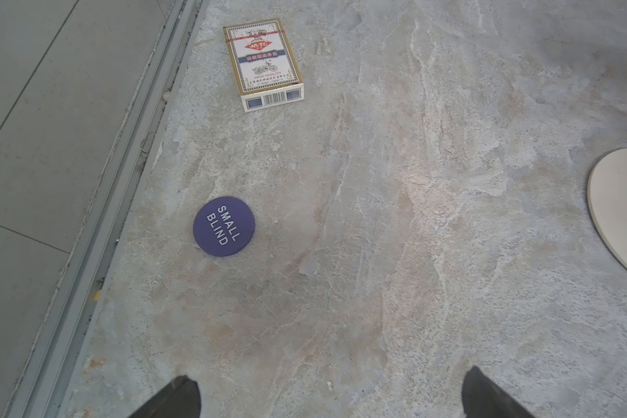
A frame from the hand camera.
1. If the gripper were to line up with the purple chip, would it shift left or right? Reply in plain English.
I'm going with left.
2. What's the depth to the purple chip? No need to be exact. Reply in plain English.
225 mm or so.
